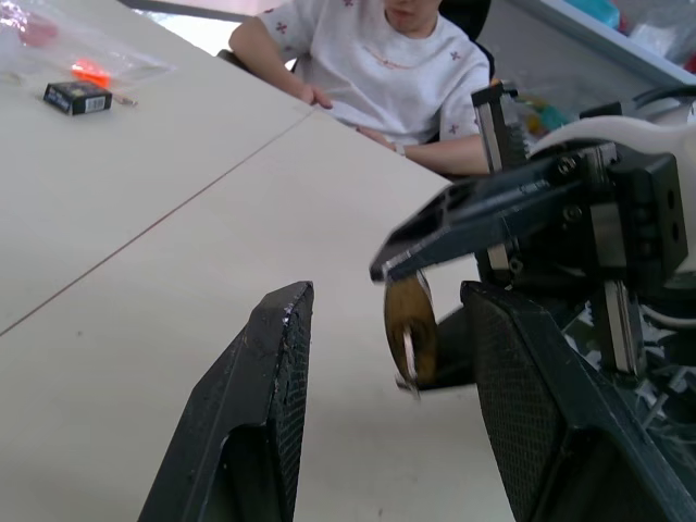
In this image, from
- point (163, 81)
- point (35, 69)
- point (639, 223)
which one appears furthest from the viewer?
point (163, 81)

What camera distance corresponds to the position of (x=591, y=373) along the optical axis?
6.4 cm

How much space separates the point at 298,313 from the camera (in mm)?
92

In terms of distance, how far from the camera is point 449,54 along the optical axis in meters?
0.943

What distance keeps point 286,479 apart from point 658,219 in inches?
4.46

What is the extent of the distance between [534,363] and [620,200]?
75mm

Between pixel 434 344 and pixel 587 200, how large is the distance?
0.214ft

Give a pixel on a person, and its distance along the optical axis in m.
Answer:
(381,56), 0.920 m

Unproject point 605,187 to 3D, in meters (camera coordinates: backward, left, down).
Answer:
(-0.117, -0.071, -0.021)

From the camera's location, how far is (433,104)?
94.2 centimetres

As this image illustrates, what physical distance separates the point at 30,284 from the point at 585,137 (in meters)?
0.262

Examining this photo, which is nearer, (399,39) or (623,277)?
(623,277)

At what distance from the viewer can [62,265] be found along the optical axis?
0.238 metres

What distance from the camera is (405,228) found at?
10.1 cm

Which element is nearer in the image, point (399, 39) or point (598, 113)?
point (598, 113)

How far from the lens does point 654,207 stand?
11.3 centimetres

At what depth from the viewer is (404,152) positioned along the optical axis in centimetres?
86.6

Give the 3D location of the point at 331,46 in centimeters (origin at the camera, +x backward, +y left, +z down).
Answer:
(-91.7, 3.7, -46.8)
